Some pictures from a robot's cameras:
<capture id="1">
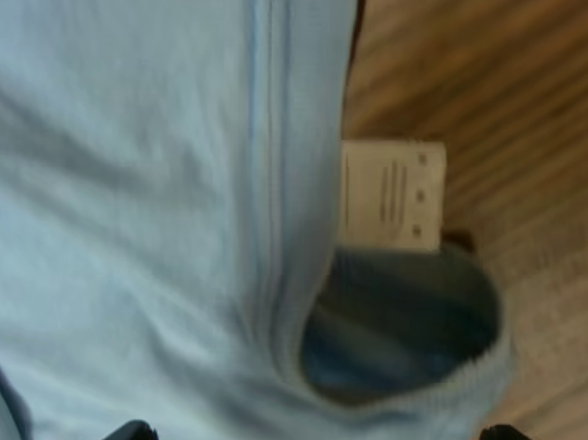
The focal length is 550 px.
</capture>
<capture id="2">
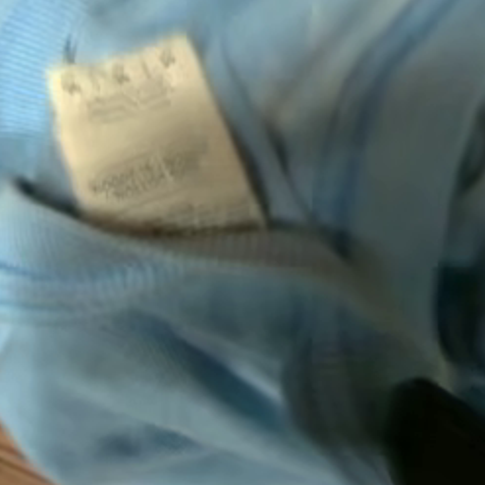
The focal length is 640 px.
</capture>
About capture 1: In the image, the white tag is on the right.
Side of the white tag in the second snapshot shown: left.
